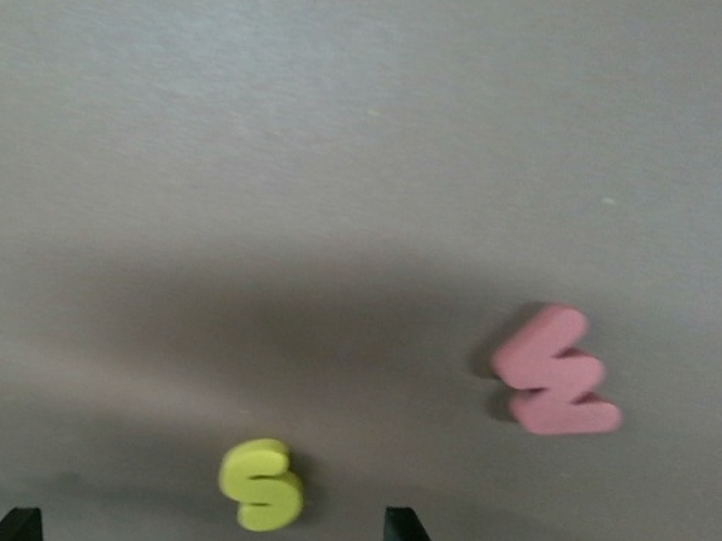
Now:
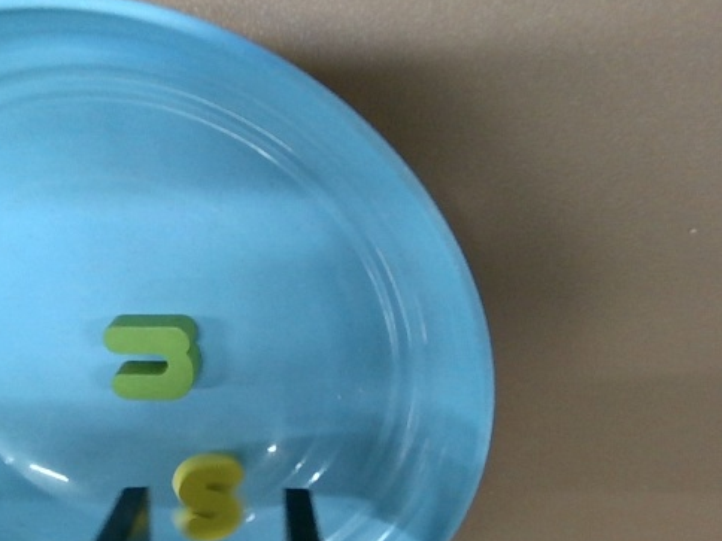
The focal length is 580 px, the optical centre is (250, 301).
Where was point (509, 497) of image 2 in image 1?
out of view
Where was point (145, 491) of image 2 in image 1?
on the gripper
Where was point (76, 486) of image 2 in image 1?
out of view
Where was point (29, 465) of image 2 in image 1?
out of view
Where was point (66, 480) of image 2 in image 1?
out of view
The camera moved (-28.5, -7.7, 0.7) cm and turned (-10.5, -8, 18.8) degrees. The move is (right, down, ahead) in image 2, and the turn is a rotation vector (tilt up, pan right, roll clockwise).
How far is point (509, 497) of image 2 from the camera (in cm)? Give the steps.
In image 1: out of view, so can't triangulate
Estimated depth ≈ 17.6 cm
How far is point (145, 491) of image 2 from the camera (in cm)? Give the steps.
In image 1: it moves with the camera, so can't triangulate
Estimated depth ≈ 16.3 cm
